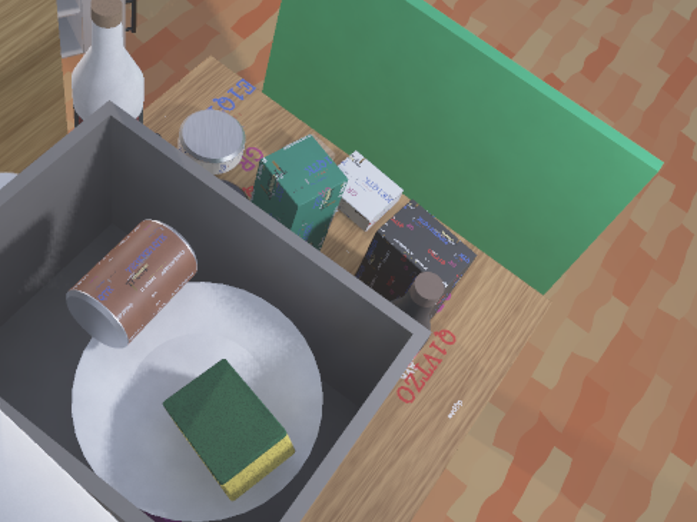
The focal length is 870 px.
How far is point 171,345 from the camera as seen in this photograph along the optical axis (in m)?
0.875

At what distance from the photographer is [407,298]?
865 mm

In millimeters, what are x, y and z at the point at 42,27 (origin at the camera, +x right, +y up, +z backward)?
(-500, 380, -1398)

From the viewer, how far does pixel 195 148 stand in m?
1.095

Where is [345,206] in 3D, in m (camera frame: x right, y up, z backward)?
(-0.004, 0.071, -1.125)

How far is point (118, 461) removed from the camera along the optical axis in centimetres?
80.3

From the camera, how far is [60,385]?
0.952 meters

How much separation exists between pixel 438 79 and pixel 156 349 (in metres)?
0.612

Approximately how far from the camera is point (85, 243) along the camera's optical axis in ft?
3.364

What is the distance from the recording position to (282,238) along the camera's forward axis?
0.847 meters

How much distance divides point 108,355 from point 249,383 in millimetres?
140

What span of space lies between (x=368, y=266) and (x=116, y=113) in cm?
32.7

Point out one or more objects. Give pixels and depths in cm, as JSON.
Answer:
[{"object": "can", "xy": [212, 140], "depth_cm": 110.6}, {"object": "box", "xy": [299, 189], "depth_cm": 92.0}, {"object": "plate", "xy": [165, 365], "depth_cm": 86.4}]

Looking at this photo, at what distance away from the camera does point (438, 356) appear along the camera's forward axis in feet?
3.517

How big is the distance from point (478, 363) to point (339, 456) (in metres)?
0.364
